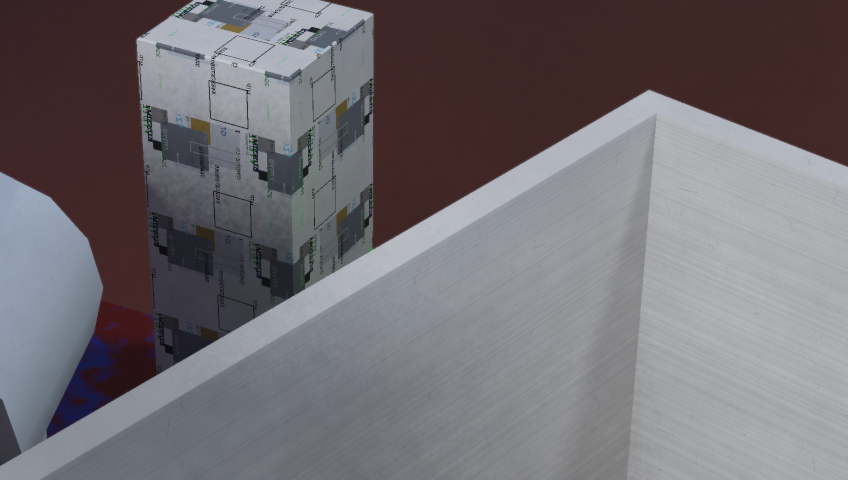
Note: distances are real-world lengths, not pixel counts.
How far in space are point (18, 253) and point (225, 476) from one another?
157 mm

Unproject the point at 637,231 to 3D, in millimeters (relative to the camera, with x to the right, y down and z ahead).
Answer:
(79, -3, 790)

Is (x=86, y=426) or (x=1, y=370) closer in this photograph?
(x=86, y=426)

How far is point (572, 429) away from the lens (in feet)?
2.65

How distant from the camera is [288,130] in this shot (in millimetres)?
855

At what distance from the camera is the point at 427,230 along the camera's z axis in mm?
697

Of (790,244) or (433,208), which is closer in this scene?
(790,244)

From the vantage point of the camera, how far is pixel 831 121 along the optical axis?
2.81 m

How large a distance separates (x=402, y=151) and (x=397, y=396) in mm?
2029

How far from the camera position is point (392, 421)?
2.324 ft

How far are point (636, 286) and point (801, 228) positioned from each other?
0.08 meters

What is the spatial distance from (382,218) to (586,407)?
5.850 feet

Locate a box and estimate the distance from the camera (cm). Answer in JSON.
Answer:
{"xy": [252, 159], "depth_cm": 87.1}

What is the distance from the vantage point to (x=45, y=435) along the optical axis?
2.633ft

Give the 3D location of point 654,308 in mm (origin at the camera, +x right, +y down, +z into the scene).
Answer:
(87, 26, 808)

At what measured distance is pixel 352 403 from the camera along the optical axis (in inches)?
27.03

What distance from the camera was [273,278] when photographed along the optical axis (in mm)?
896

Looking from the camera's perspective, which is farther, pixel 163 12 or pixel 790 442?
pixel 163 12
